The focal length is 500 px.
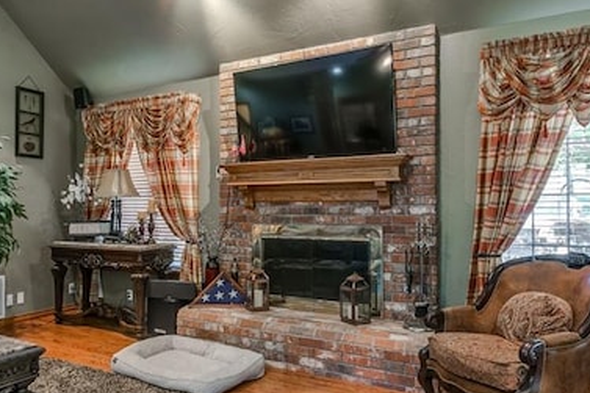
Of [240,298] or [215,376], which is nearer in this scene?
[215,376]

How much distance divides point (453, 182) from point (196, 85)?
8.27 ft

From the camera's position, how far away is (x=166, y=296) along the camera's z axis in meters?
4.19

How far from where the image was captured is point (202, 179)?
4761 millimetres

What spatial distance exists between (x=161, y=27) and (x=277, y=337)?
2874mm

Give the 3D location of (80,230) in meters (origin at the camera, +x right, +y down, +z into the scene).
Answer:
(-2.09, 0.33, 4.69)

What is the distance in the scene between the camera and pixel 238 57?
4.49 meters

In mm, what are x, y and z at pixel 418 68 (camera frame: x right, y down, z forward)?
(879, -930, 3796)

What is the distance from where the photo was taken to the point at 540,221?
11.8ft

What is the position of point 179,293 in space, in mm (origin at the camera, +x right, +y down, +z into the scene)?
(-995, 828, 4189)

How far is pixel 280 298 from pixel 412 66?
209cm

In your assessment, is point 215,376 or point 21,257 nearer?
point 215,376

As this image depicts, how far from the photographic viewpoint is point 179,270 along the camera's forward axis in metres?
4.74

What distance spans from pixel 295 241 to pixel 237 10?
6.43 feet

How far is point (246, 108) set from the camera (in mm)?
4283

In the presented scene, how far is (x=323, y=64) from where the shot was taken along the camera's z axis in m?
3.93

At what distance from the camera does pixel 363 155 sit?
3.81m

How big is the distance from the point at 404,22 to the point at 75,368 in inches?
135

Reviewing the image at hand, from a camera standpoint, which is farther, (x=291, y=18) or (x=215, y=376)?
(x=291, y=18)

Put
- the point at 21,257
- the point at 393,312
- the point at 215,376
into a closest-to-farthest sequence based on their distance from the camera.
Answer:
the point at 215,376 → the point at 393,312 → the point at 21,257

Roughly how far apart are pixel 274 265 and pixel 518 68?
230 centimetres

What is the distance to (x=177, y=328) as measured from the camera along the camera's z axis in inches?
160

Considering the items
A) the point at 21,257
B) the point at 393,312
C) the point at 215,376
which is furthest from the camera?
the point at 21,257
